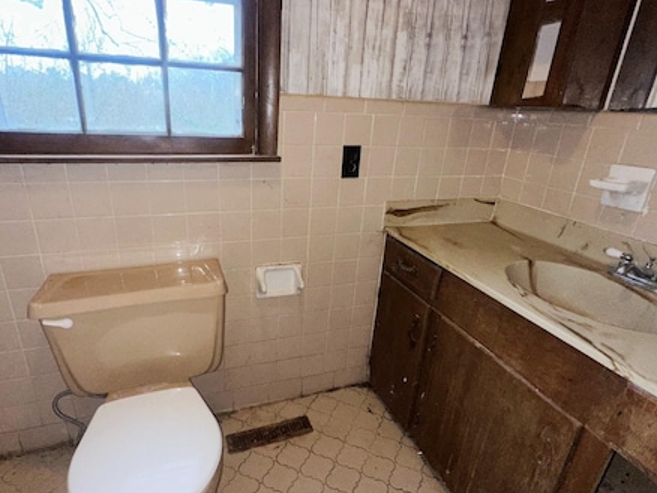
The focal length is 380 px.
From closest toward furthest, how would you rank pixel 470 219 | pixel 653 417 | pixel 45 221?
pixel 653 417 < pixel 45 221 < pixel 470 219

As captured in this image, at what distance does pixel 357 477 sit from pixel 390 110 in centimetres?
144

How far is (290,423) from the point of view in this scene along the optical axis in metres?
1.69

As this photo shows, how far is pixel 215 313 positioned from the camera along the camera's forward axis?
4.10ft

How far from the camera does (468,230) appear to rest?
5.62 ft

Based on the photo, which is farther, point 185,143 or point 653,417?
point 185,143

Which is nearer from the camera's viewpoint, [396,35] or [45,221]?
[45,221]

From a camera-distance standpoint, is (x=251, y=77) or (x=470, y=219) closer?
(x=251, y=77)

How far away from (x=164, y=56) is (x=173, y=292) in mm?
750

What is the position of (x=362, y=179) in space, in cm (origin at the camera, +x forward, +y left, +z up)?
(156, -13, 27)

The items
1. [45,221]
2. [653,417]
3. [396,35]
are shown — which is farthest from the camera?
[396,35]

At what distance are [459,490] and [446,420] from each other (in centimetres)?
23

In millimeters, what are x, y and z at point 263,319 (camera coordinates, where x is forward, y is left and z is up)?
(1614, 289, -319)

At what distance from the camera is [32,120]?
1111mm

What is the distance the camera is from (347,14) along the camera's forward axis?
1.34 meters

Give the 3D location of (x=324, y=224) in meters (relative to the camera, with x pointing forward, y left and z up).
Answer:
(1.57, 0.02, 0.09)

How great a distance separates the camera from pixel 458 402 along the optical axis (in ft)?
4.27

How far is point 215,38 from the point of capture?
48.9 inches

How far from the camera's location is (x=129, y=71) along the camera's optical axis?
1167mm

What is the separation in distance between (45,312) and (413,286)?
124 cm

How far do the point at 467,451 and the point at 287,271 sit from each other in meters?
0.90

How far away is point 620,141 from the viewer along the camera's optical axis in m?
1.37

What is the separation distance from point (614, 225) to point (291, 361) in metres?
1.35
